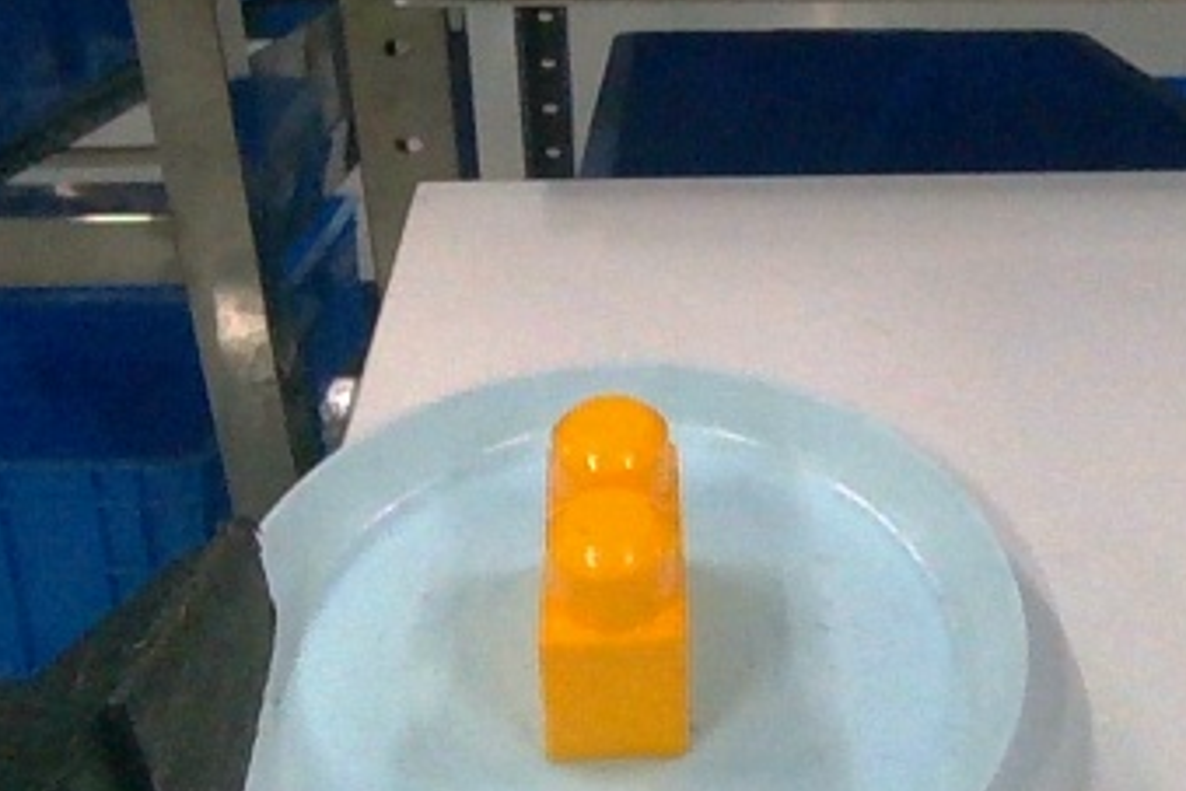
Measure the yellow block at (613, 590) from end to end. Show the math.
Actual span ≈ 7.7 cm
Opposite edges: (613, 397), (613, 757)
Span in the image = 757 - 397 = 360 px
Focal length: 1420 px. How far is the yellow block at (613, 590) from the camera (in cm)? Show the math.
Depth = focal length * actual span / span in the image = 1420 * 7.7 / 360 = 30.4 cm
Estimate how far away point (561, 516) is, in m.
0.296
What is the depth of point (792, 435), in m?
0.390
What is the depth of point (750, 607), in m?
0.343
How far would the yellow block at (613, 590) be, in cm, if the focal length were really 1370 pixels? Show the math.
Depth = focal length * actual span / span in the image = 1370 * 7.7 / 360 = 29.3 cm
